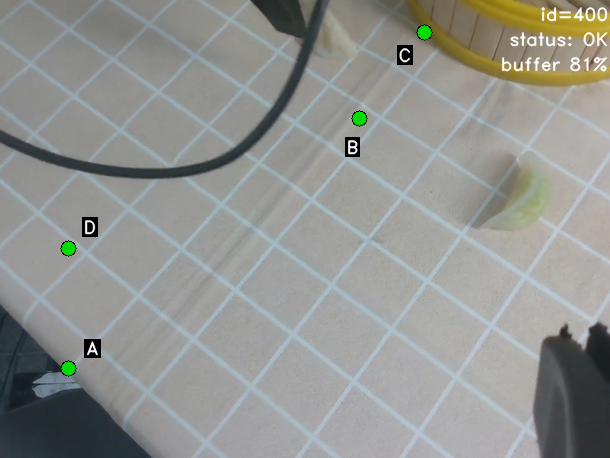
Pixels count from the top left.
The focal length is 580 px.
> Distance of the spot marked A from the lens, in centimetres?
37.8 centimeters.
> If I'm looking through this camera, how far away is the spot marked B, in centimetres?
41.9 centimeters.
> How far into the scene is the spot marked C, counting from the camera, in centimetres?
43.9 centimeters.
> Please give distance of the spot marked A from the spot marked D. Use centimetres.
8.0 centimeters.
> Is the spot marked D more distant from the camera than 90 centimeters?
No.
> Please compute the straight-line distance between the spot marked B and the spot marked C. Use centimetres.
9.0 centimeters.
